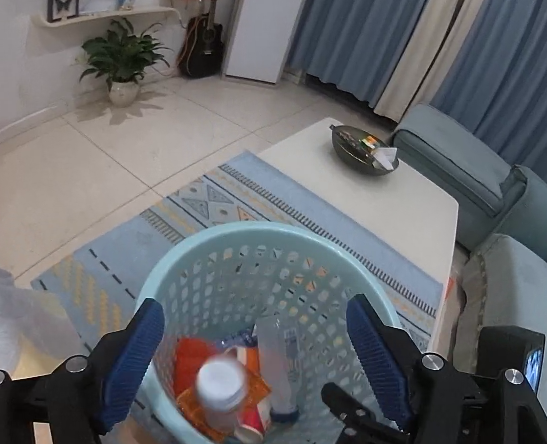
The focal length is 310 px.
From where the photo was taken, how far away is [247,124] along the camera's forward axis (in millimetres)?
1854

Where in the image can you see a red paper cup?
(251,422)

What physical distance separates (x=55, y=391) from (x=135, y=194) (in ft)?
4.095

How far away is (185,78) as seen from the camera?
83.54 inches

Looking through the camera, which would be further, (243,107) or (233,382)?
(243,107)

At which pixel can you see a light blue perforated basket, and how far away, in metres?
[201,242], 0.306 metres

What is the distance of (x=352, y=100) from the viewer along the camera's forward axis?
2.623 metres

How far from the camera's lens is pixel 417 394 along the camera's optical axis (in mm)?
66

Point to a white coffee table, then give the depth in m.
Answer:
(381, 202), 0.916 m

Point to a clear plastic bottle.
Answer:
(278, 357)

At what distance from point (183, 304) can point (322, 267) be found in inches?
6.66

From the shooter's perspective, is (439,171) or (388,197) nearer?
(388,197)

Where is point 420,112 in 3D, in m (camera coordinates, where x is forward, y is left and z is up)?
(1.790, -0.983, 0.726)

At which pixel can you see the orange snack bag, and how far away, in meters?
(189, 357), 0.335 meters

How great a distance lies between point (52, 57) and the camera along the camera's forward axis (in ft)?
3.778

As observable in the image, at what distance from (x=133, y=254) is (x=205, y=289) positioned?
265 millimetres

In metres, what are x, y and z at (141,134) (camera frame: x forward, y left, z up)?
(1.478, 0.696, 0.466)

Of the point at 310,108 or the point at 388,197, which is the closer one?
the point at 388,197

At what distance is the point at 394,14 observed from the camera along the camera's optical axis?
1.846 metres

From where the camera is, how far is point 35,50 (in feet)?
3.363

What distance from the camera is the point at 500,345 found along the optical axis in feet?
0.353

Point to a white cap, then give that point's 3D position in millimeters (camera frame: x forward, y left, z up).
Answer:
[221,387], at (227, 42, -137)

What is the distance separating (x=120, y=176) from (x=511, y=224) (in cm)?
184.7
